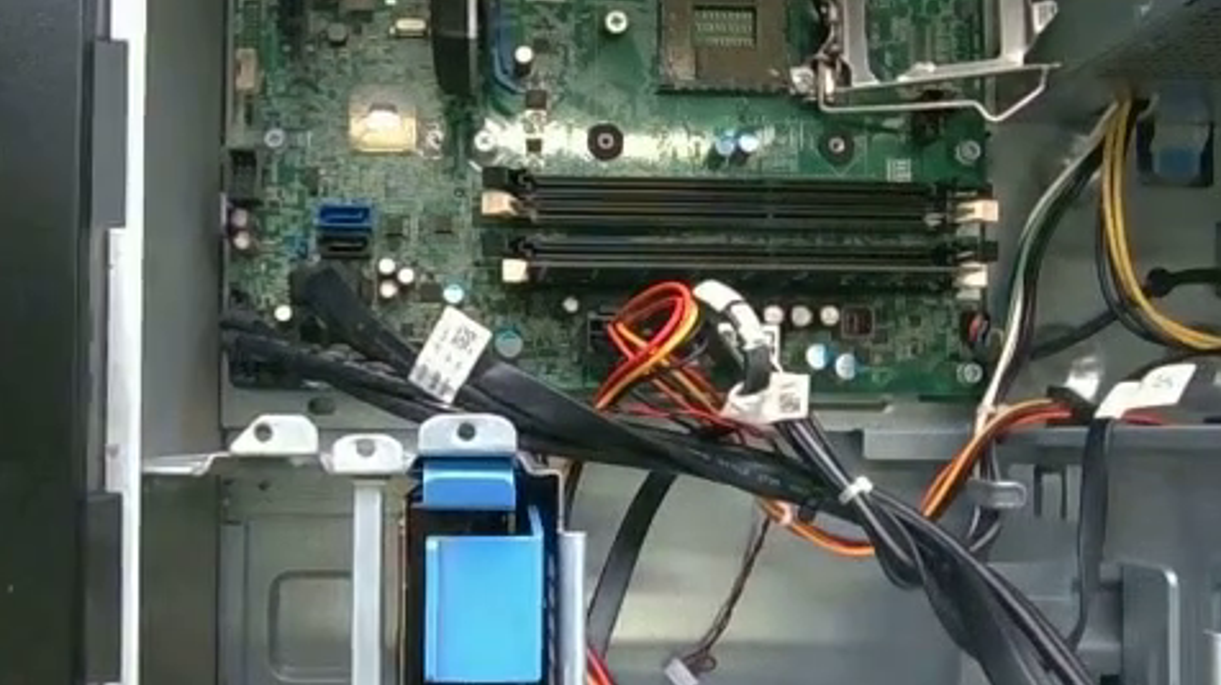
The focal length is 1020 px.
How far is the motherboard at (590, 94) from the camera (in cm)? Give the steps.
Actual size ≈ 22.3 cm
Endpoints: (232, 94), (929, 94)
Size in pixels = 929 − 232 = 697 px
Distance from the camera = focal length × actual size ÷ size in pixels = 1020 × 22.3 ÷ 697 = 32.6 cm
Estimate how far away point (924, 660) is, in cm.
34.4
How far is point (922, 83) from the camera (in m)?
0.319
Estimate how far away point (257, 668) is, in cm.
33.2
